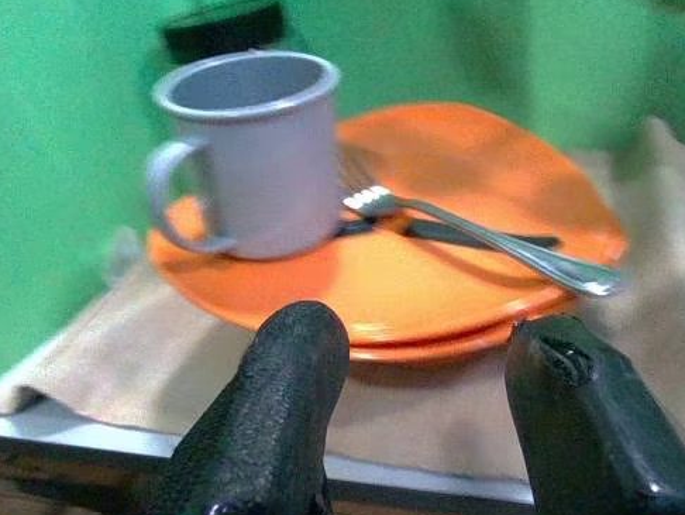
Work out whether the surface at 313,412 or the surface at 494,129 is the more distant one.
The surface at 494,129.
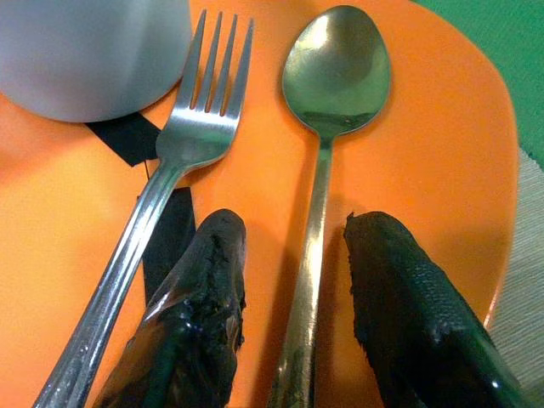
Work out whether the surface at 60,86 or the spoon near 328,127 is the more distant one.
The spoon near 328,127.
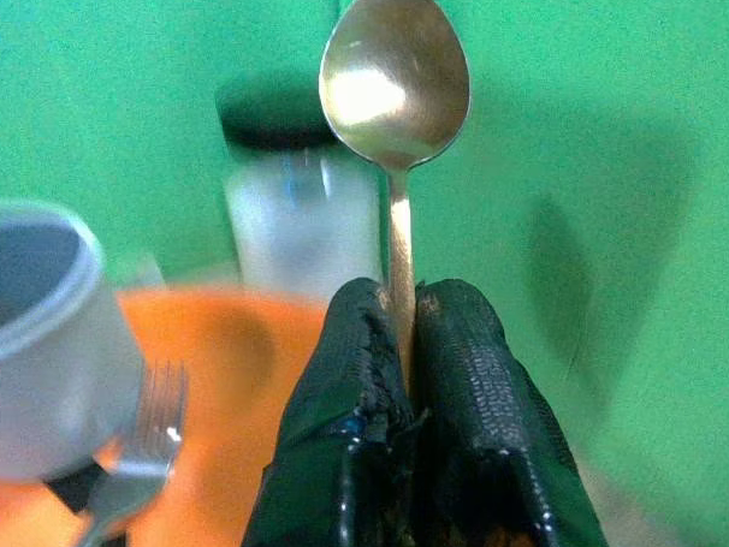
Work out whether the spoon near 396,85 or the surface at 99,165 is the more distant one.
The surface at 99,165.
